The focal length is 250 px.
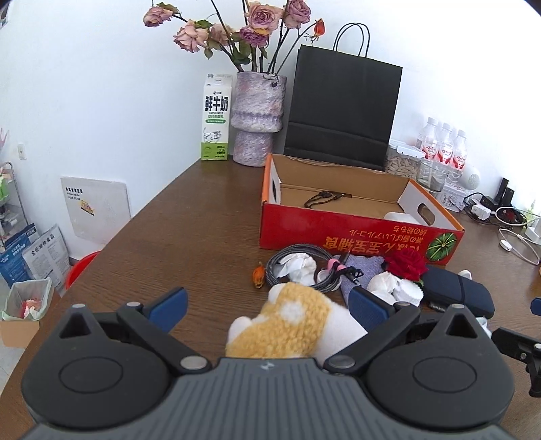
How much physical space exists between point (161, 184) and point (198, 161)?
267 millimetres

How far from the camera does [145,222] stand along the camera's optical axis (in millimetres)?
374

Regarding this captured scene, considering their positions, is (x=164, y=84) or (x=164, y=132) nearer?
(x=164, y=84)

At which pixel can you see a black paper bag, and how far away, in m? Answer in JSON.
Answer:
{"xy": [341, 112], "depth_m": 0.542}

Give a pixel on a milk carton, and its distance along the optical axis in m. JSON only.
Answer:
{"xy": [216, 118], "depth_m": 0.597}

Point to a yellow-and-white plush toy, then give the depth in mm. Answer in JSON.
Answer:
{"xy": [290, 321], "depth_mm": 187}

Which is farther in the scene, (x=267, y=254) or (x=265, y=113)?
(x=265, y=113)

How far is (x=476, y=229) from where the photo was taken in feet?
1.648

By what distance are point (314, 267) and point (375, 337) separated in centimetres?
23.5

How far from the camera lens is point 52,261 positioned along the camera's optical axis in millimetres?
985

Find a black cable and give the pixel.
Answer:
(324, 197)

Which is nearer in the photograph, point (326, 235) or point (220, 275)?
point (220, 275)

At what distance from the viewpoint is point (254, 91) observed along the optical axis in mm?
528

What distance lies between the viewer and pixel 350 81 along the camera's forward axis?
1.652 feet

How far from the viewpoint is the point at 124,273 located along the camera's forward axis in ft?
0.899

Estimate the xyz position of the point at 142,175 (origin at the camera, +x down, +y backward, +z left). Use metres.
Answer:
(-0.184, -0.818, 0.454)

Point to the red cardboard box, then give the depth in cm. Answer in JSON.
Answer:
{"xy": [355, 233], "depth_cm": 32.4}

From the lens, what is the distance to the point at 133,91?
0.660 m

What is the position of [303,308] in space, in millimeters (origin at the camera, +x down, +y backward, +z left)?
(66, -195, -28)

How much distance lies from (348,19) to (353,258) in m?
0.640

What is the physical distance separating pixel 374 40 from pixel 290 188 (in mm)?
501

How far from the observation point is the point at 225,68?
61.1cm
